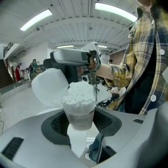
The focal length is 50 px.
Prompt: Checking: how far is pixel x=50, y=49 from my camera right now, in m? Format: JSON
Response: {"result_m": 2.47}

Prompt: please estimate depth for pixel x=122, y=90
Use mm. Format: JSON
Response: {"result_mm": 1311}

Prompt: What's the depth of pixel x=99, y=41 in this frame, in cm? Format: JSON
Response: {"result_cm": 256}

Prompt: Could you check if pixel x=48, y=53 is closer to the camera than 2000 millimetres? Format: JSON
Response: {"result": false}

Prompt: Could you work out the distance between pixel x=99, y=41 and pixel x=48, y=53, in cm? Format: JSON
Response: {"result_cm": 340}

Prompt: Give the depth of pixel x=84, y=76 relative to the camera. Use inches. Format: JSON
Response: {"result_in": 7}

